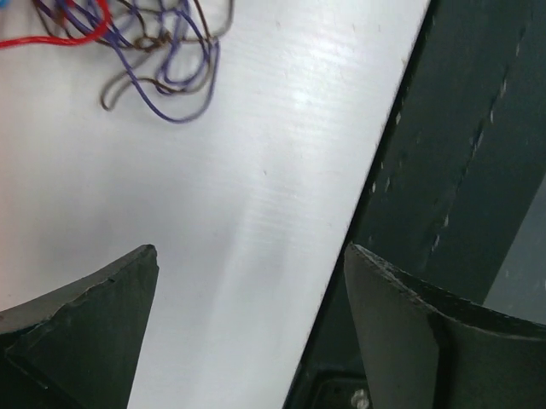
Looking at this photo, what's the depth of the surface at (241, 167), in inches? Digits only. 8.3
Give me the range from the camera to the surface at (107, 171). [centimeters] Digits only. 19.1
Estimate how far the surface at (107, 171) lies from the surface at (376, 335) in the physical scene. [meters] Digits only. 0.153
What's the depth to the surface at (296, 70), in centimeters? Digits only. 20.1
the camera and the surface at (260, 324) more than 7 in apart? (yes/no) Yes.
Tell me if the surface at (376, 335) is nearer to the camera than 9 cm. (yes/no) No.
